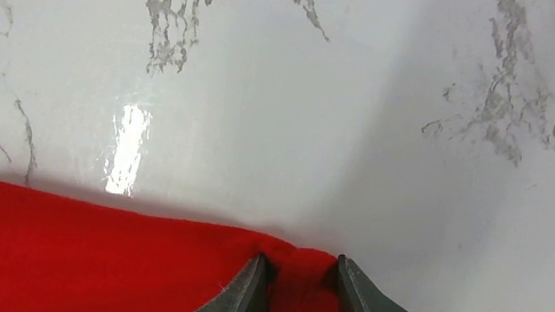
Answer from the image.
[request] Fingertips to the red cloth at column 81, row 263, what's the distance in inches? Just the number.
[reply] 2.9
